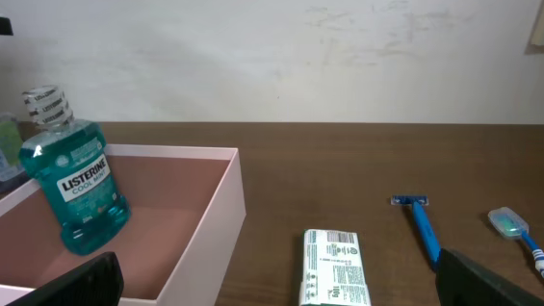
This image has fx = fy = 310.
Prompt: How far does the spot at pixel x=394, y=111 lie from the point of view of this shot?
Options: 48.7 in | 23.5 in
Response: 23.5 in

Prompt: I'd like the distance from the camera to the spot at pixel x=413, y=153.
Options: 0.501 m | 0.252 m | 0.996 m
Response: 0.501 m

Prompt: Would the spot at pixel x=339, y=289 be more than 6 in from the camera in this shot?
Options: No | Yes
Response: Yes

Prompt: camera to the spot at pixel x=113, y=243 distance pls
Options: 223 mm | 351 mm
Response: 351 mm

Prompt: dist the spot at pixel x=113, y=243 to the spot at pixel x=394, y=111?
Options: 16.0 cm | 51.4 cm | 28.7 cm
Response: 51.4 cm

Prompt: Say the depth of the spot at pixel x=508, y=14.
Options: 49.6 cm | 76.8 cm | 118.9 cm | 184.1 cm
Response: 49.6 cm

